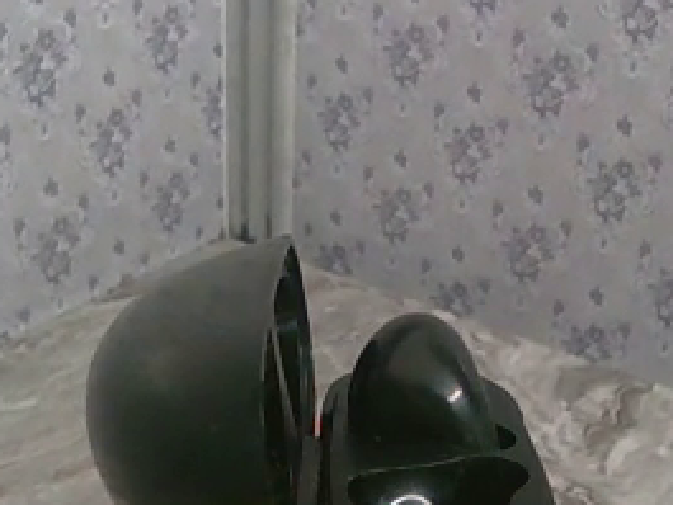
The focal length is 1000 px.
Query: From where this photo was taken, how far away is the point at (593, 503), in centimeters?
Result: The camera is separated from the point at (593, 503) by 52.6 cm.
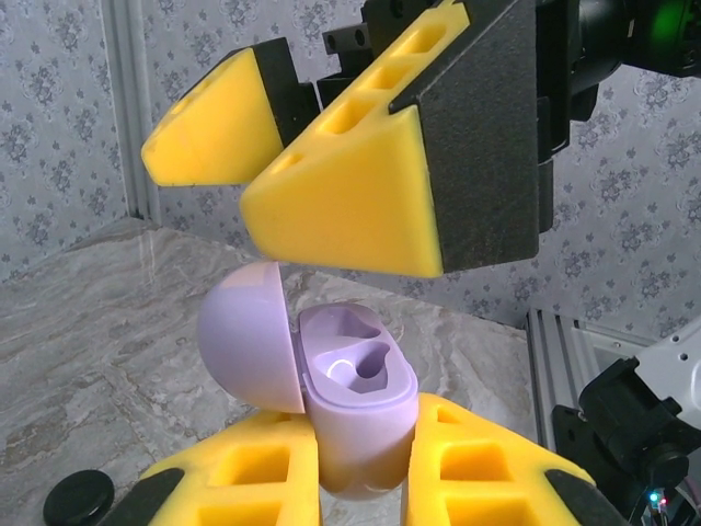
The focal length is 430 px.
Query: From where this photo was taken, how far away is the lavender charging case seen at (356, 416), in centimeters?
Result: The camera is separated from the lavender charging case seen at (356, 416) by 7.0 cm.
